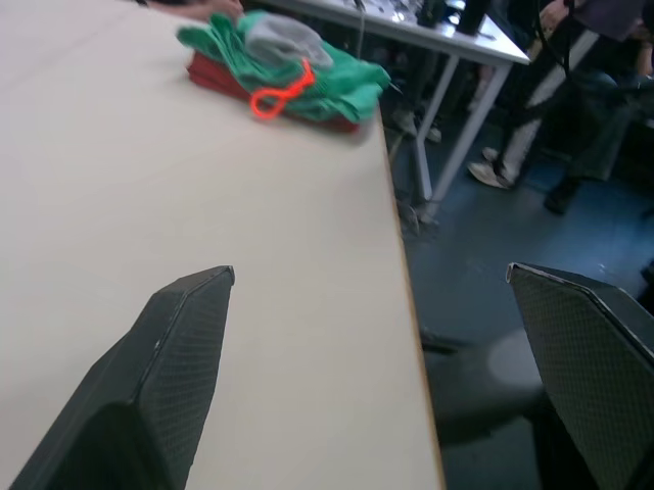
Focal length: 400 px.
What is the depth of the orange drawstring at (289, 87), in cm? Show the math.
Physical size ≈ 7.3 cm
Edges: (254, 111), (312, 72)
Size in the image = √((312 − 254)² + (111 − 72)²) = 70 px
Depth = focal length × physical size / size in the image = 400 × 7.3 / 70 = 41.7 cm
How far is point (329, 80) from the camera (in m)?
0.432
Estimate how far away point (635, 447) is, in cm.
6.1
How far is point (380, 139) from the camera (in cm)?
44.9
